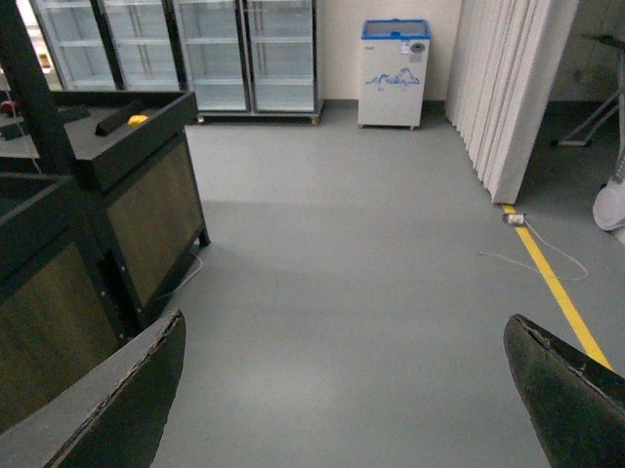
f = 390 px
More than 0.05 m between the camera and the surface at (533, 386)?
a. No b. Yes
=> b. Yes
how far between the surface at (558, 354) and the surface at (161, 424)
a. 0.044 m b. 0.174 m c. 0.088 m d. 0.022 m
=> c. 0.088 m
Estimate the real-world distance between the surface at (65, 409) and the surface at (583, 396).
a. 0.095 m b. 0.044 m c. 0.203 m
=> a. 0.095 m
